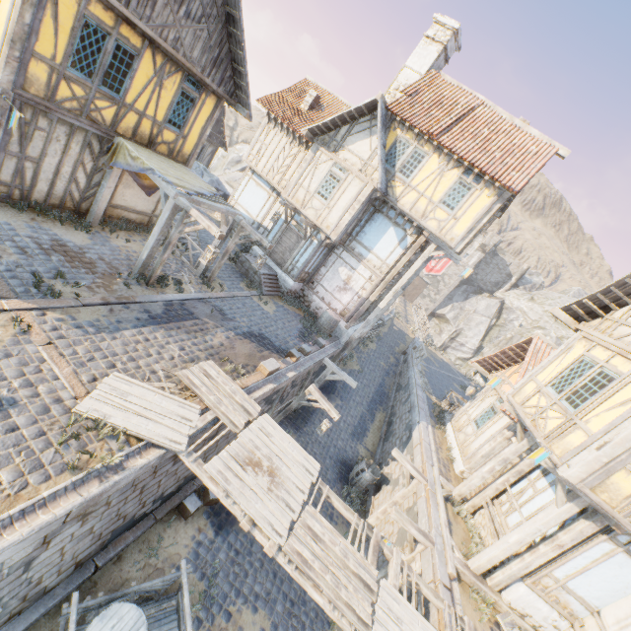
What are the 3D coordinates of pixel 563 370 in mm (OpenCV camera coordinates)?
(7215, 1592, 9180)

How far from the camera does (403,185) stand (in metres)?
14.4

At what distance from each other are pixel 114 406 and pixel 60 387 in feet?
3.20

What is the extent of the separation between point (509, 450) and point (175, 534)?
33.9 feet

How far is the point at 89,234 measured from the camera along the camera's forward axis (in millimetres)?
10289

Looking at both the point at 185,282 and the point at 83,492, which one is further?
the point at 185,282

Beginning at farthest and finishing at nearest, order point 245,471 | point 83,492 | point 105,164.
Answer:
1. point 105,164
2. point 245,471
3. point 83,492

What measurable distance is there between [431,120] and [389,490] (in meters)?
15.9

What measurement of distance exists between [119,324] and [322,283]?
1066 cm

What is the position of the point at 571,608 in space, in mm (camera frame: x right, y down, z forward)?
(6583, 7546, 8117)

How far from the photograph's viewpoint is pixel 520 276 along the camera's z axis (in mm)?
46750

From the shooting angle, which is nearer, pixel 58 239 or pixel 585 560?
pixel 585 560

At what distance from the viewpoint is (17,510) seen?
13.7 feet

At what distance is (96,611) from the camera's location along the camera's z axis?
18.0 feet

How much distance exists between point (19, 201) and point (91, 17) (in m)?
5.22

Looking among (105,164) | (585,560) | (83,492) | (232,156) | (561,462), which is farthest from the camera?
(232,156)

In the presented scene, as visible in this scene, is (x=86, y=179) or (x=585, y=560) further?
(x=86, y=179)

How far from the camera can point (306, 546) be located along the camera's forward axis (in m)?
6.14

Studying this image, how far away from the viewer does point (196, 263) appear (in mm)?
12688

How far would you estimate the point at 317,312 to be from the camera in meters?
17.0

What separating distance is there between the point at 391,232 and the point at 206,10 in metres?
10.4

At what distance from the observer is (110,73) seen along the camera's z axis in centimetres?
866

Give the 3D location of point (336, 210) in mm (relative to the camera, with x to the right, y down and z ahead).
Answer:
(1024, -5070, 15234)
